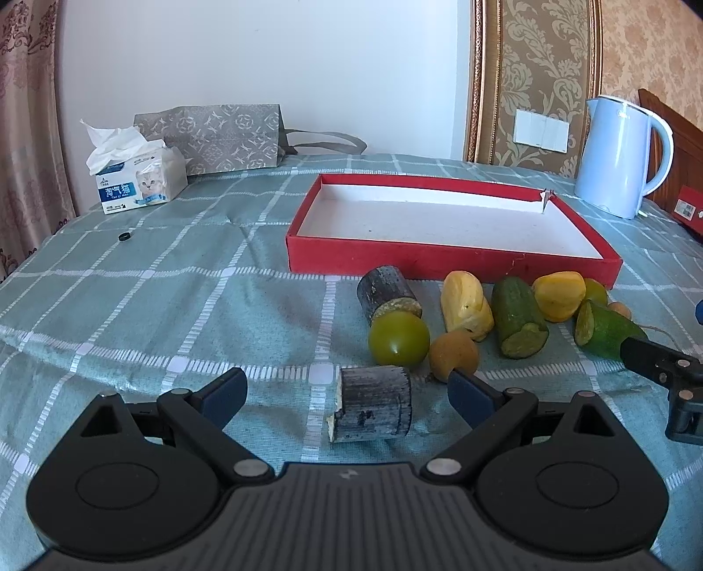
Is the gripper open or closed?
The gripper is open, with a gap between its two fingers.
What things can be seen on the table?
There is a shallow red and white box, a pack of tissues, a grey patterned bag, a light blue jug, and several green, yellow, brown and dark grey food pieces.
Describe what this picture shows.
A black gripper reaches over a table with a blue-green checked cloth, where a group of fruit and vegetable pieces lies in front of a shallow red-edged box.
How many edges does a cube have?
Twelve edges
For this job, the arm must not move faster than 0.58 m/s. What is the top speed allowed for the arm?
The arm may move at up to 0.58 m/s.
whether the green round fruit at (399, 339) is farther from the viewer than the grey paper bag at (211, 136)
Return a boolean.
False
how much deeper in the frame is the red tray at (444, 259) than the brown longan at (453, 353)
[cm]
7.9 cm
